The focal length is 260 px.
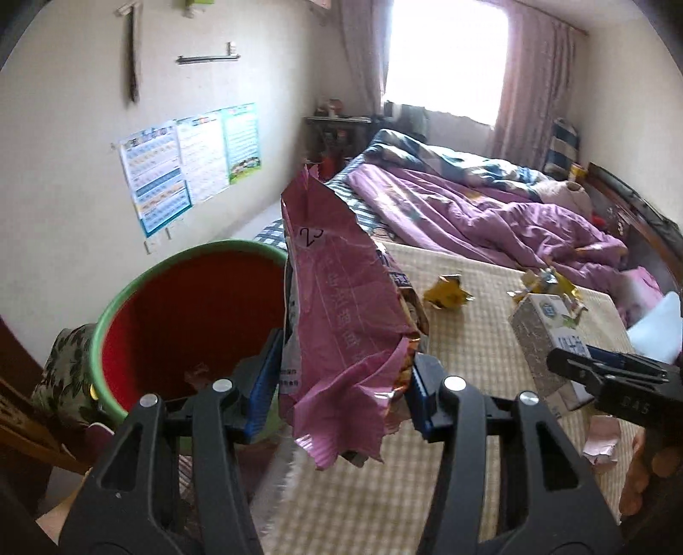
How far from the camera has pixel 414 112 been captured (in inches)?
91.97

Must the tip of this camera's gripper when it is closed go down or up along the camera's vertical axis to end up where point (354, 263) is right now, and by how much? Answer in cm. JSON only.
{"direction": "up", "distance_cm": 3.7}

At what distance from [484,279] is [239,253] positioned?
34.7 centimetres

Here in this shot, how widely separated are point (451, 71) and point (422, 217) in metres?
2.128

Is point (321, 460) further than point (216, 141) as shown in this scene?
No

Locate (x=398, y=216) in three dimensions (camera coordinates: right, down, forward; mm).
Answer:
(266, -234, 1167)

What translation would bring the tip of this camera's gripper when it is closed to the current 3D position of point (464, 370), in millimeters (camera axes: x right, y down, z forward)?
(132, 74, 111)

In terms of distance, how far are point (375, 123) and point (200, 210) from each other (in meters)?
1.839

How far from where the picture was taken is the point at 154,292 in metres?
0.272

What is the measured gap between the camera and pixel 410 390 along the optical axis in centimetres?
8.3

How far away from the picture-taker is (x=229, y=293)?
32.8cm

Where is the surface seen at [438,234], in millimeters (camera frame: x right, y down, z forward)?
(406, -138, 1031)

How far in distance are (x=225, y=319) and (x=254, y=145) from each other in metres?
1.944

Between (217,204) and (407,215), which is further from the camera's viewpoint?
(217,204)

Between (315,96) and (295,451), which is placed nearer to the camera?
(295,451)

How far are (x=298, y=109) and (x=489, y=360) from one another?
2.716 meters

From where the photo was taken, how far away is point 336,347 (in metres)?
0.093

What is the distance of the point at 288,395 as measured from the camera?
0.279ft

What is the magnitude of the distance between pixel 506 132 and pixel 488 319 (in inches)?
107.36

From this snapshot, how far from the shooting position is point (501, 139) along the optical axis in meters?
2.127

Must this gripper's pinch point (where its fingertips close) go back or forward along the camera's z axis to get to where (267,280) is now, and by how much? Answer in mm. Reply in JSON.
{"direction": "forward", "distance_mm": 169}

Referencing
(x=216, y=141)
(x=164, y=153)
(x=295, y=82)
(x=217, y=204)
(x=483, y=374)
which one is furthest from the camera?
(x=295, y=82)

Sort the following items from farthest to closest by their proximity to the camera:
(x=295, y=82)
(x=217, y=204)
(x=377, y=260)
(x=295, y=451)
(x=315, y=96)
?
(x=315, y=96) → (x=295, y=82) → (x=217, y=204) → (x=295, y=451) → (x=377, y=260)

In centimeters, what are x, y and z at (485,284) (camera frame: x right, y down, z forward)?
(21.6, 2.4, 34.8)

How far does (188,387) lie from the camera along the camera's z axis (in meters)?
0.320

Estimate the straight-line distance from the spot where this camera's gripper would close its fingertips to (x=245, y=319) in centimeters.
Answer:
25.3

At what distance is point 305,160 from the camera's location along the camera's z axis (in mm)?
2746
